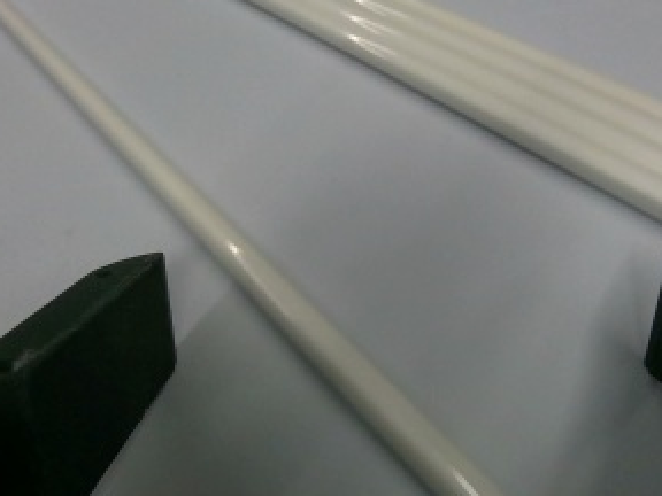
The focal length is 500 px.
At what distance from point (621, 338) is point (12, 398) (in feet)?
0.331

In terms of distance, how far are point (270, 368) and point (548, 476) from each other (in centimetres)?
5.5

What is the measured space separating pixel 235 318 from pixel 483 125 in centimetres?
7.3

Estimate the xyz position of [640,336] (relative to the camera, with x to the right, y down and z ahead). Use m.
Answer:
(0.062, 0.018, 0.096)

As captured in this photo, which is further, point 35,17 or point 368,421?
point 35,17

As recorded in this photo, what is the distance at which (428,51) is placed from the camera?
0.125m

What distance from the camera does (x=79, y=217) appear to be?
4.56 inches

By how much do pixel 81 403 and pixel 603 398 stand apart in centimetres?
8.8

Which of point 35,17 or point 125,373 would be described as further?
point 35,17

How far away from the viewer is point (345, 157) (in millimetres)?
118

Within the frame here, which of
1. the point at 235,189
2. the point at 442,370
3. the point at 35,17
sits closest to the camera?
the point at 442,370

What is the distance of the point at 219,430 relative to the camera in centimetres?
9.5

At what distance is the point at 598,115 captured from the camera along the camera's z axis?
0.368 ft

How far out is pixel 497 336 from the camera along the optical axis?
0.322ft

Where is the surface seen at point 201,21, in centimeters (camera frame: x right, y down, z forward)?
(-3.6, -6.3, 14.0)

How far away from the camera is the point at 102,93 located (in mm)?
131

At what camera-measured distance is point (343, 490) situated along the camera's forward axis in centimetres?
8.9

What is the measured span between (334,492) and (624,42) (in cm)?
13.2

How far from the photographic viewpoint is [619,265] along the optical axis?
4.03 inches

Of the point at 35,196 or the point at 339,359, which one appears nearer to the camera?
the point at 339,359

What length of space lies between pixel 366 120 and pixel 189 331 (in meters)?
0.064

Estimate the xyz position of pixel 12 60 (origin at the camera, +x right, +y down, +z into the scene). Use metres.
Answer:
(-0.085, -0.050, 0.137)

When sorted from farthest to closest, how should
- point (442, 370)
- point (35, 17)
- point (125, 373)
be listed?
1. point (35, 17)
2. point (442, 370)
3. point (125, 373)
